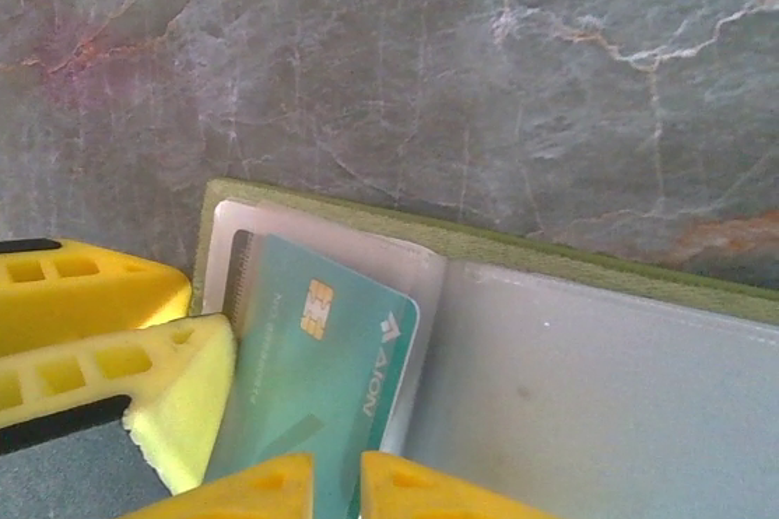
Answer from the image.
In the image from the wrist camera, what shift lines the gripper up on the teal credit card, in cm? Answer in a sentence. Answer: I'd say 0.3 centimeters left and 1.3 centimeters up.
